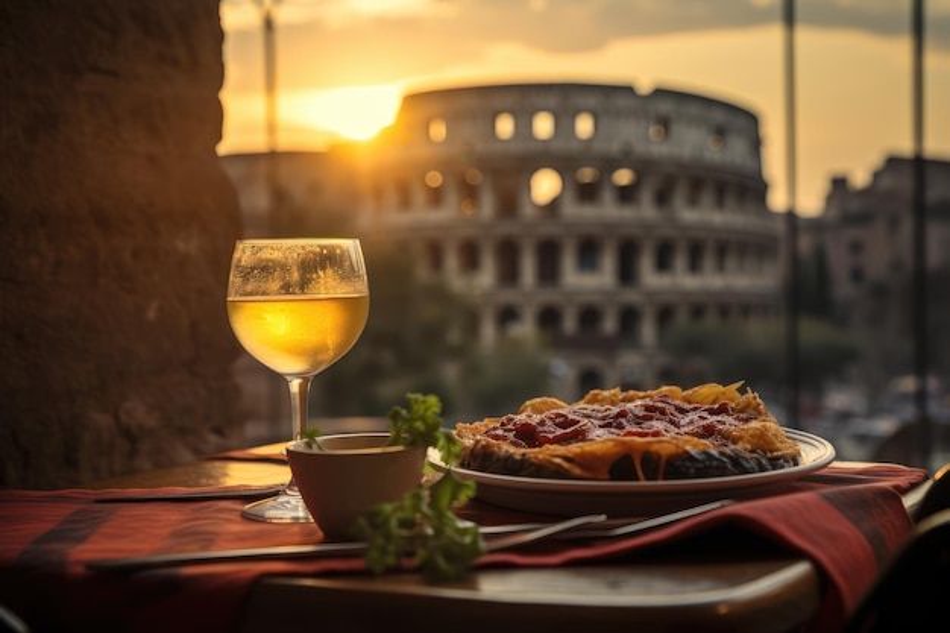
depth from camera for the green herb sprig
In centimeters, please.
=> 89 cm.
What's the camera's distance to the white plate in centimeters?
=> 97 cm.
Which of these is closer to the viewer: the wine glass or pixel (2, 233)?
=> The wine glass.
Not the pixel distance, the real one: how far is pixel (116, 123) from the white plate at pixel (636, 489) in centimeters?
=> 87 cm.
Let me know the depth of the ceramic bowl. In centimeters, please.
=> 95 cm.
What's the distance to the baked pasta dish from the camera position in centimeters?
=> 102 cm.
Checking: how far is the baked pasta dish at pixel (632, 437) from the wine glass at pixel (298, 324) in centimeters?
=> 26 cm.
